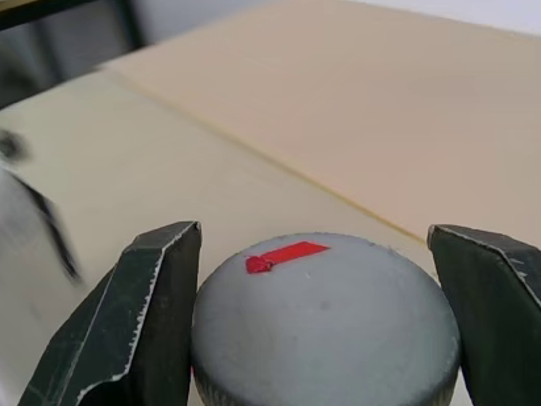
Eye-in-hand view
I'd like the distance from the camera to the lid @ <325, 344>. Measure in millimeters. 81
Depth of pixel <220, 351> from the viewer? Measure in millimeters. 83
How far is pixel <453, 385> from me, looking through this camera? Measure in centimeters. 8.0
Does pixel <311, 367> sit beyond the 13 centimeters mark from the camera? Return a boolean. False
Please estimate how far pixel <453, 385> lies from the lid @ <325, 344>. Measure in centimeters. 2.1
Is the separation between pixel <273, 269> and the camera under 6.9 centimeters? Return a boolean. False
